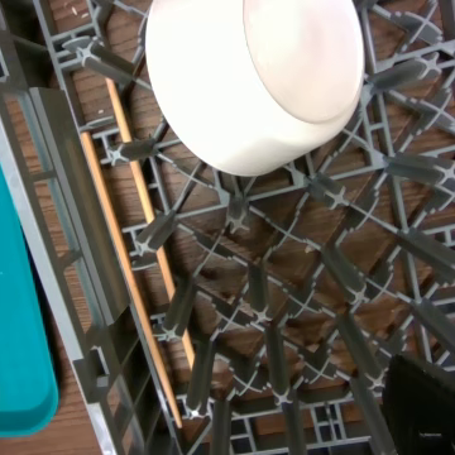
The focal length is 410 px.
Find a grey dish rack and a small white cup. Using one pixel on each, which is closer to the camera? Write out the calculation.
Grey dish rack: at (24, 56), depth ≈ 25.4 cm
Small white cup: at (255, 61), depth ≈ 17.4 cm
Depths: 17.4 < 25.4
Closer to the camera: small white cup
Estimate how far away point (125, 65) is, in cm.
25.3
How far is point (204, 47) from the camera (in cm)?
17.8
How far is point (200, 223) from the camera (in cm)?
30.5
